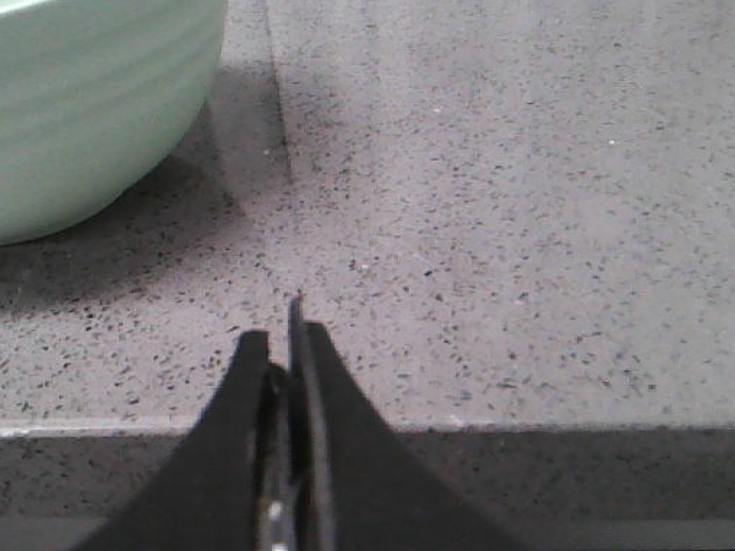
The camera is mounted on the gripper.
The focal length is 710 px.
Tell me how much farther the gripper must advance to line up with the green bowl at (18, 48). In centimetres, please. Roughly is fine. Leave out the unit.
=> 8
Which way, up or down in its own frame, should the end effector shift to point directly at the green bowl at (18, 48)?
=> up
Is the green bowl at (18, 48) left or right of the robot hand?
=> left
